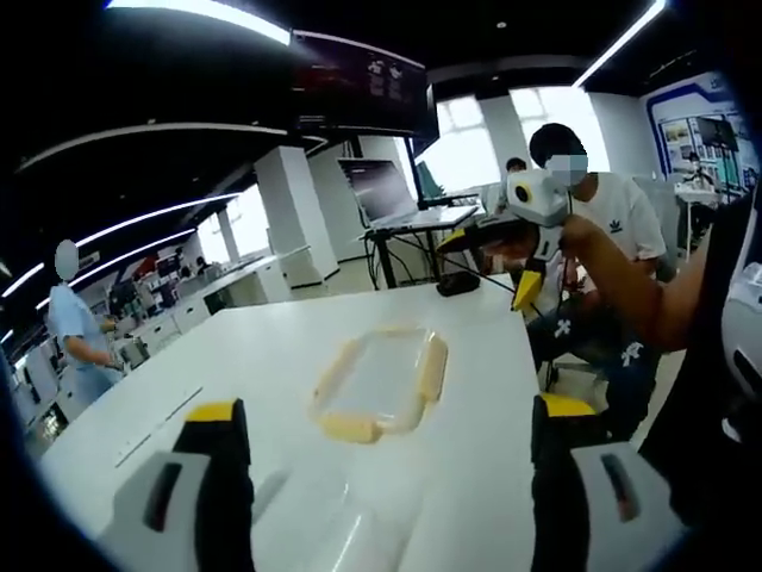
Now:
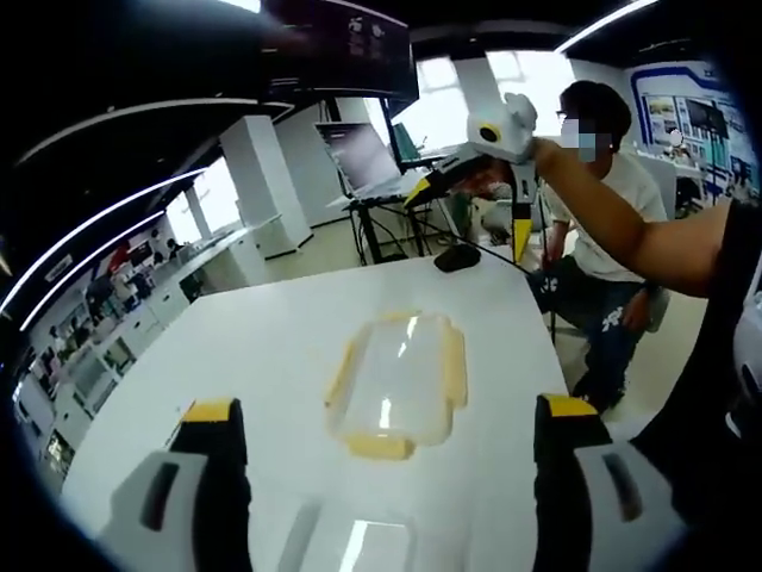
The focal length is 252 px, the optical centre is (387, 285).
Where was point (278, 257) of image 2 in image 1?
[303, 288]
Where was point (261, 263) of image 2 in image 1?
[286, 292]
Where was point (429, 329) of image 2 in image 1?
[416, 340]
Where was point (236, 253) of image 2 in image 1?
[262, 278]
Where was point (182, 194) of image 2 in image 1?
[214, 216]
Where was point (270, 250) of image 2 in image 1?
[297, 280]
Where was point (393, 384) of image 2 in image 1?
[376, 381]
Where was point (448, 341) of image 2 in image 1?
[432, 349]
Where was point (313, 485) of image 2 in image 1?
[286, 457]
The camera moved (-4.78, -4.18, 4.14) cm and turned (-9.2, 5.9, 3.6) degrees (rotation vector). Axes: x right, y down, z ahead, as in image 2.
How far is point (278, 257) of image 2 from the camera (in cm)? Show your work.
In image 1: (303, 288)
Lens distortion: too large to triangulate
Depth: about 402.9 cm
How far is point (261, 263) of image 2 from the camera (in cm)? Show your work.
In image 1: (286, 292)
Lens distortion: too large to triangulate
Depth: about 283.4 cm
